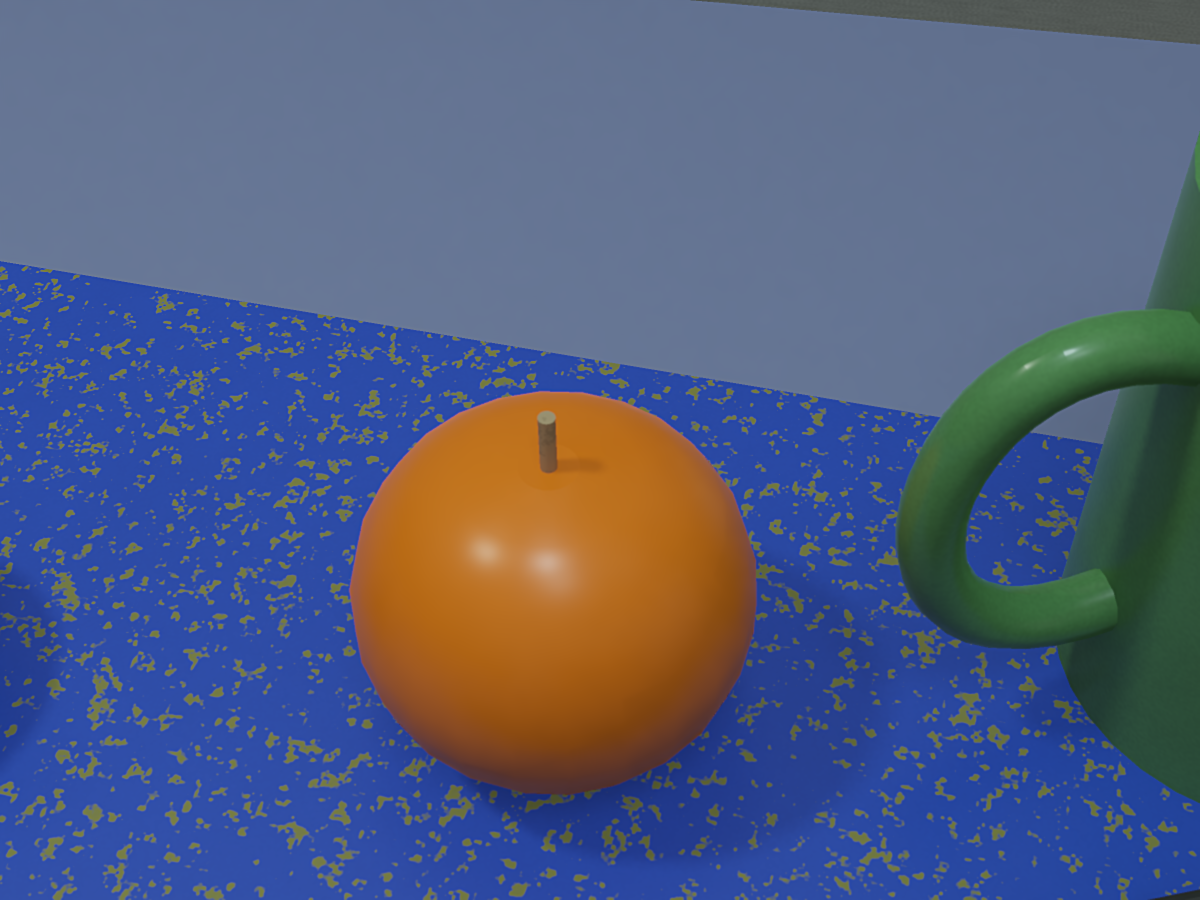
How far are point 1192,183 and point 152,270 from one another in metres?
0.217

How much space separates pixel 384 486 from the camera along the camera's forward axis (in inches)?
10.14

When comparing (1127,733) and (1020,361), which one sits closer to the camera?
(1020,361)

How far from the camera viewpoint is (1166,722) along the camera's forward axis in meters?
0.263

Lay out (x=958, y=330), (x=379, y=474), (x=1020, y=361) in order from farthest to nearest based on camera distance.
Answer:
(x=958, y=330), (x=379, y=474), (x=1020, y=361)

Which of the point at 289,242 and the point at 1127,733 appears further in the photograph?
the point at 289,242

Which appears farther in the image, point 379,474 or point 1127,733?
point 379,474

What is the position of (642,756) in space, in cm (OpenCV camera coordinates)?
(0.6, 4.4, 24.7)

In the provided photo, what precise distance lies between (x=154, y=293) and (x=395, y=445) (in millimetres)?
68

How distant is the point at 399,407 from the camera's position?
33.0cm

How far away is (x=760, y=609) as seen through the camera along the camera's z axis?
29.7 centimetres

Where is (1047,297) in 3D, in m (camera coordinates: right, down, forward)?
(0.091, -0.031, 0.350)

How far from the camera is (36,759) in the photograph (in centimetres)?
27.8

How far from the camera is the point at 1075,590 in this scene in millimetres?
264

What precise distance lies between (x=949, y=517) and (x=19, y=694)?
0.515 ft

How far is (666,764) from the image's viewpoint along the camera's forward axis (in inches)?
10.86

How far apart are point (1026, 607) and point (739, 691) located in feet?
0.167

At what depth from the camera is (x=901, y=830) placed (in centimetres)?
26.8

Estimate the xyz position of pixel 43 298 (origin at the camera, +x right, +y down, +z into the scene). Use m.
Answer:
(-0.114, -0.031, 0.352)

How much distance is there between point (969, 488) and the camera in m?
0.230

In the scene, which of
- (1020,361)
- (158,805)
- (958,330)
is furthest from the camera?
(958,330)

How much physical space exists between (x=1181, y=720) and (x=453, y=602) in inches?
4.46

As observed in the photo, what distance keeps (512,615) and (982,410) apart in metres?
0.069
